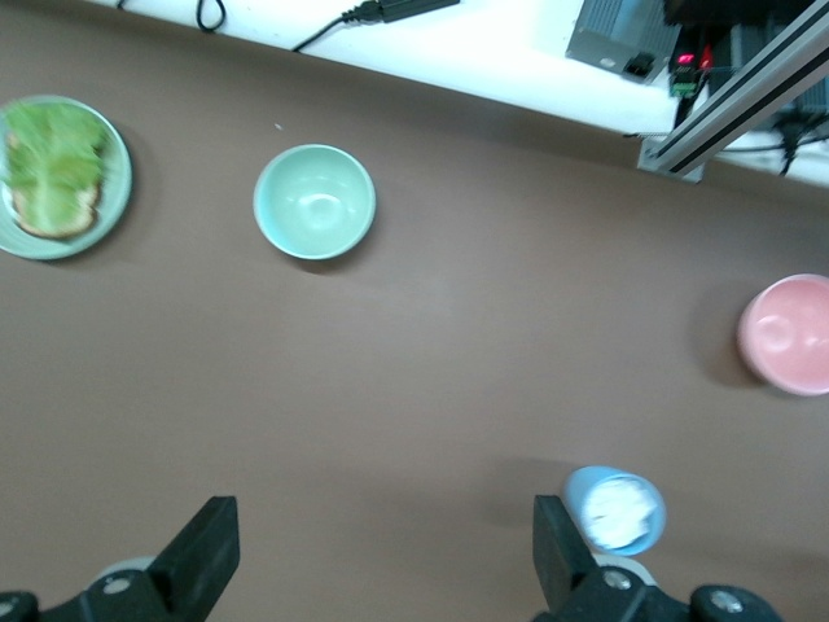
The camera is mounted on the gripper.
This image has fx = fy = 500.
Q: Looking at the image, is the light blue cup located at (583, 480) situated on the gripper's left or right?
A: Right
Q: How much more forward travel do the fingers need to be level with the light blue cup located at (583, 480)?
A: 37.5 centimeters
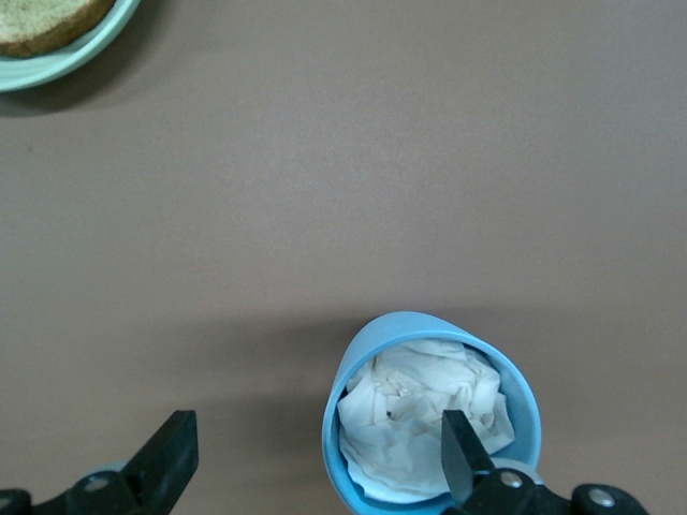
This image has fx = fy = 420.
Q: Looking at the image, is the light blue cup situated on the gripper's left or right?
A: Right
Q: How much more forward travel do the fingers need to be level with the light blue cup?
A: 0.5 centimeters
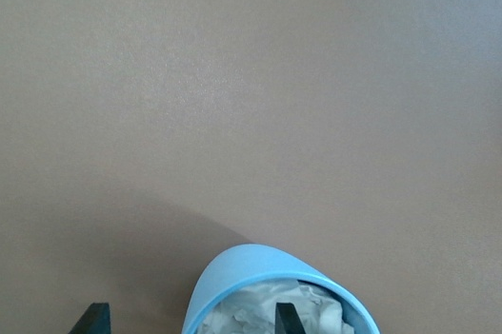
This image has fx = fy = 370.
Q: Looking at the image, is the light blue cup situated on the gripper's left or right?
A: Right
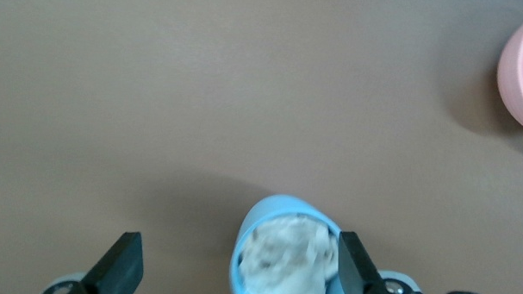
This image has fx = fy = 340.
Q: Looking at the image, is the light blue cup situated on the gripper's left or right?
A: Right
